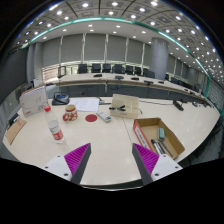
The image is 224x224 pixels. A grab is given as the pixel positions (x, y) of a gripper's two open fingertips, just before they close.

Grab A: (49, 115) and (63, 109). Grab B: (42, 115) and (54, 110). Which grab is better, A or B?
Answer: B

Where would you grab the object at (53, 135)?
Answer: [[42, 115], [55, 110]]

